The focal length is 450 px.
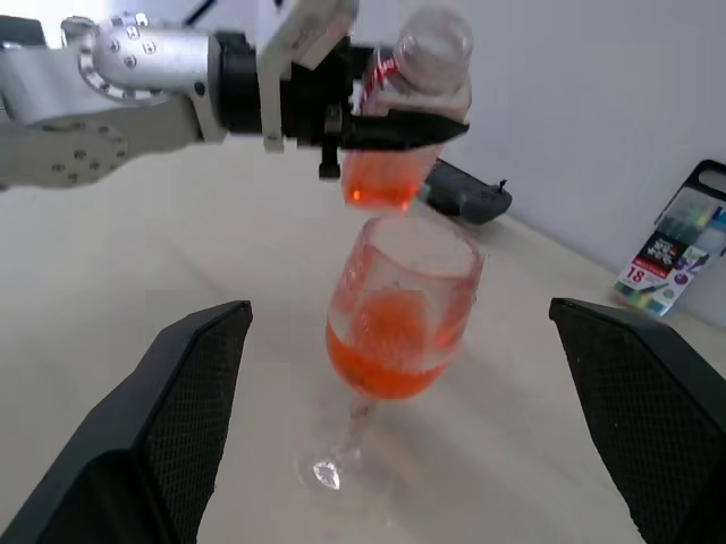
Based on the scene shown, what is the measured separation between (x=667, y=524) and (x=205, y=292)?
1.231 feet

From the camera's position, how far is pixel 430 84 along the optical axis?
247 mm

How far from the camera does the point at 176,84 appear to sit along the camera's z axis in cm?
24.1

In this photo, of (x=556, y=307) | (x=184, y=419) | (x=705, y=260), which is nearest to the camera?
(x=184, y=419)

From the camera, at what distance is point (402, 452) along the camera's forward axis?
30.4 cm

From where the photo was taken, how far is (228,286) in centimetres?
40.9

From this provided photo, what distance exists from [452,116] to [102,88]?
193 mm

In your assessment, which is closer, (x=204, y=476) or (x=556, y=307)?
(x=204, y=476)

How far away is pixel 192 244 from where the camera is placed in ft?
1.482

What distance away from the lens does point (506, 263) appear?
1.907 ft

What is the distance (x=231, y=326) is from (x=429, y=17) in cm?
21.4

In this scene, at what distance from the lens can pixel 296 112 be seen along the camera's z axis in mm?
259

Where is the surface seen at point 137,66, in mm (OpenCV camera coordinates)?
(-118, -110, 234)

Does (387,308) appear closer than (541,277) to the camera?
Yes

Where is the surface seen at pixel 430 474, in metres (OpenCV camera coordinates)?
(0.047, 0.134, 0.294)

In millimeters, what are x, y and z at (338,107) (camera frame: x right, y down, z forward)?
(-12, -95, 256)

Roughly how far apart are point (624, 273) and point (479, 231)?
0.629 feet

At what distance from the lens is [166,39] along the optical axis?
9.34 inches

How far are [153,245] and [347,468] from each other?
0.288 metres

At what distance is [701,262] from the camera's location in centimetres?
50.7

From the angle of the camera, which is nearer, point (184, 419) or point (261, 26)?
point (184, 419)

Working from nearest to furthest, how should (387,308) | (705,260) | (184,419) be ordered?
1. (184,419)
2. (387,308)
3. (705,260)

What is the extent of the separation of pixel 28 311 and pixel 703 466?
0.392 m
